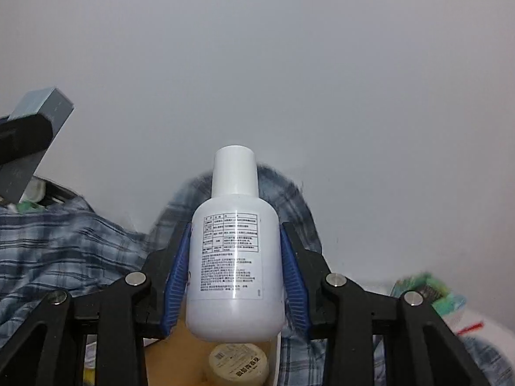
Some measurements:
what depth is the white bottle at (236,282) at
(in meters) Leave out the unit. 0.088
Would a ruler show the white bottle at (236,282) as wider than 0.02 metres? Yes.
